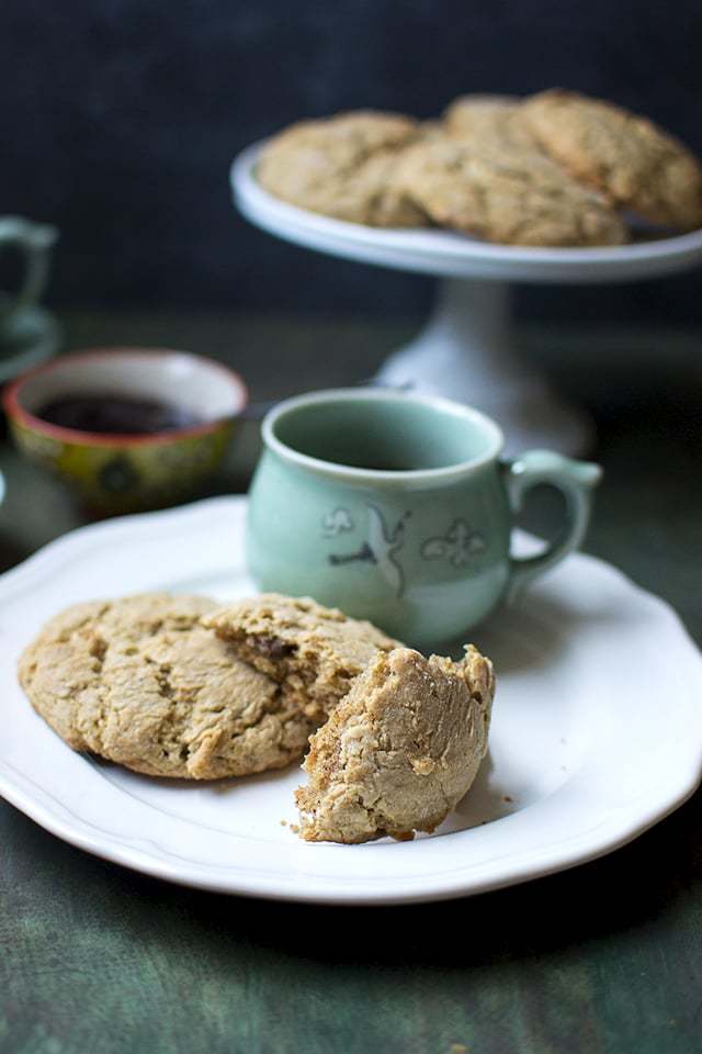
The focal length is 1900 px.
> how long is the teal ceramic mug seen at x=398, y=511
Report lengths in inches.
4.0
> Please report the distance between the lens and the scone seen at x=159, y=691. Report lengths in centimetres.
53.3
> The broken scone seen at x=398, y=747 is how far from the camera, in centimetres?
49.9
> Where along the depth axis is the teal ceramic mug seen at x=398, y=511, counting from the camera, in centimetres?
57.2
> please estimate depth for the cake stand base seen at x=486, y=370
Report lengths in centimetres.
80.3
